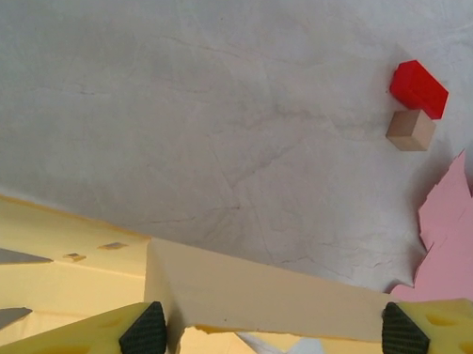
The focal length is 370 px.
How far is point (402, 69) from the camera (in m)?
0.355
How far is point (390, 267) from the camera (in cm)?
38.4
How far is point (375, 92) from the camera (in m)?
0.352
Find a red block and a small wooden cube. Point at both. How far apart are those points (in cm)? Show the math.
Red block: pixel (414, 86), depth ~ 34.9 cm
Small wooden cube: pixel (412, 129), depth ~ 34.4 cm
Offset in the image plane ~ 4.1 cm
Depth offset = 34.9 - 34.4 = 0.5 cm
Distance = sqrt(offset in the image plane**2 + depth offset**2) = sqrt(4.1**2 + 0.5**2) = 4.1 cm
